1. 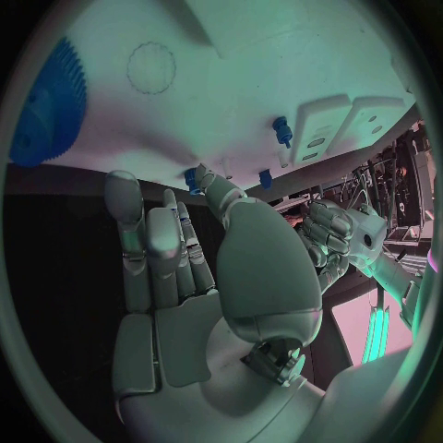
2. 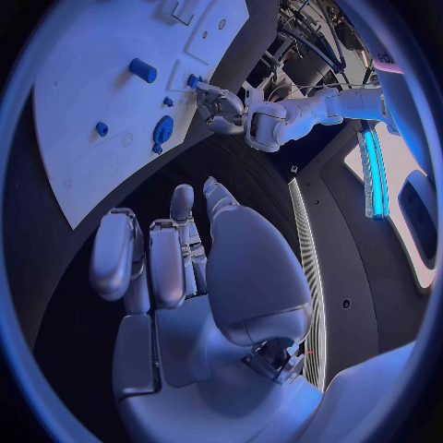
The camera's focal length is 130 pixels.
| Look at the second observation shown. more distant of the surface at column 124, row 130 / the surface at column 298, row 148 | The surface at column 298, row 148. |
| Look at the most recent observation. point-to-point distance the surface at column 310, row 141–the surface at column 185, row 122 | 310.6 cm. |
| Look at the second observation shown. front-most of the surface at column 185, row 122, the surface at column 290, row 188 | The surface at column 185, row 122. |
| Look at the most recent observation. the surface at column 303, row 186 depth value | 217.6 cm. |
